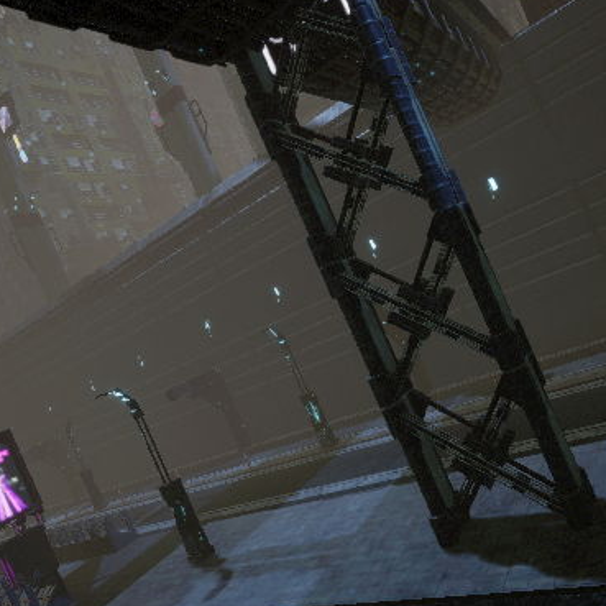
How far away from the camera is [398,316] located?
381 inches

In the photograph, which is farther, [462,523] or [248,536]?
[248,536]

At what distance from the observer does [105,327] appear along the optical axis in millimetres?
35857

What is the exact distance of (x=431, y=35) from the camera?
44.1 ft

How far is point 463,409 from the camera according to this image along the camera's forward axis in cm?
1853

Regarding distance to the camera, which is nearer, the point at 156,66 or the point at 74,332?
the point at 156,66

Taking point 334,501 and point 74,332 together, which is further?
point 74,332

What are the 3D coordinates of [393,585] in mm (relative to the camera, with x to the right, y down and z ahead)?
(1731, 5332, 9716)

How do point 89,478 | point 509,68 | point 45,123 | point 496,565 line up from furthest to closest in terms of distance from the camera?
1. point 45,123
2. point 89,478
3. point 509,68
4. point 496,565

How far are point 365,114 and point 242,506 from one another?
1714 centimetres

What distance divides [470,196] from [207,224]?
48.6ft

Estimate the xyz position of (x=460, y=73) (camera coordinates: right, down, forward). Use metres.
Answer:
(4.95, -7.14, 16.00)

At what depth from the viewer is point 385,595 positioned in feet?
31.3

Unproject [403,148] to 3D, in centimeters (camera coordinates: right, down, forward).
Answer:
(438, -662, 2235)

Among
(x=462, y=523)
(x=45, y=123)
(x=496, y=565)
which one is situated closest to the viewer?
(x=496, y=565)

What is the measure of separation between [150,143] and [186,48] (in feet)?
222

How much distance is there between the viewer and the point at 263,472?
23.1 m

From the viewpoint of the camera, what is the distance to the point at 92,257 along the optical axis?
62765mm

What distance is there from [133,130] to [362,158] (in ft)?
224

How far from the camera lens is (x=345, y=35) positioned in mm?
9102

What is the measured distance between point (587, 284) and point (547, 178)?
445cm

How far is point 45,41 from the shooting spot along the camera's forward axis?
67.5 m

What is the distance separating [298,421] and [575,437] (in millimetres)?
18367
